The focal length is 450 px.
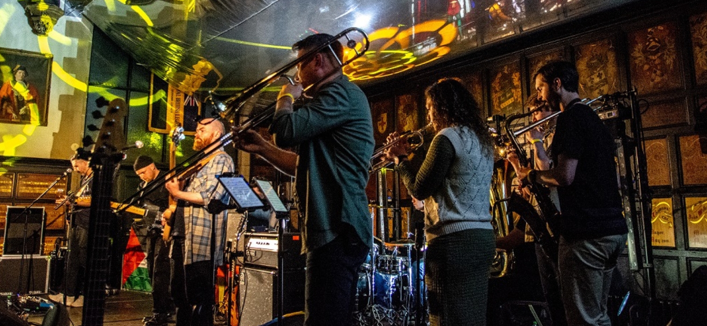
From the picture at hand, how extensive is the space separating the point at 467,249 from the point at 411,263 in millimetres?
3729

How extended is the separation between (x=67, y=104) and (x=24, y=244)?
12.7ft

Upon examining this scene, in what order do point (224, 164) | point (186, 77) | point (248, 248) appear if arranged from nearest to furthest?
point (224, 164)
point (248, 248)
point (186, 77)

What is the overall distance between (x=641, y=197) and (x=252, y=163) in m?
8.07

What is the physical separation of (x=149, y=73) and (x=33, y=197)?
3.73m

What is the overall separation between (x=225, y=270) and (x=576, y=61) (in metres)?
5.53

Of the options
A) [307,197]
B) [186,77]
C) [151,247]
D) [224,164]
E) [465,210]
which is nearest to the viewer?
[307,197]

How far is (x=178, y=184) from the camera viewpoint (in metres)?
3.67

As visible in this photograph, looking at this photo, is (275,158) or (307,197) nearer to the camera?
(307,197)

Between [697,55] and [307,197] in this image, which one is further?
[697,55]

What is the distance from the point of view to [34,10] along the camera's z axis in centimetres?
978

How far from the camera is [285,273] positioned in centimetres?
422

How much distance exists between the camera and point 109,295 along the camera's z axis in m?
8.49

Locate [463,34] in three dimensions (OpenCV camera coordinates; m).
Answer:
(1.55, -1.82, 6.41)

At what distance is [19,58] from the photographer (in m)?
9.84

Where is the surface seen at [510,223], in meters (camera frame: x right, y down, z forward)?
(1.70, 0.66, 4.88)

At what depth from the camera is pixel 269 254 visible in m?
4.46

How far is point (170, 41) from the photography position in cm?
755

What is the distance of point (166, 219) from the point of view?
4.05 metres

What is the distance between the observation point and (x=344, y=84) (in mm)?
2006

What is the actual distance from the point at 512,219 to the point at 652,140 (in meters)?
2.23

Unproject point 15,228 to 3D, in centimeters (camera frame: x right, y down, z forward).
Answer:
(-590, 115, 795)

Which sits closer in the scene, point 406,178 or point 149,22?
point 406,178
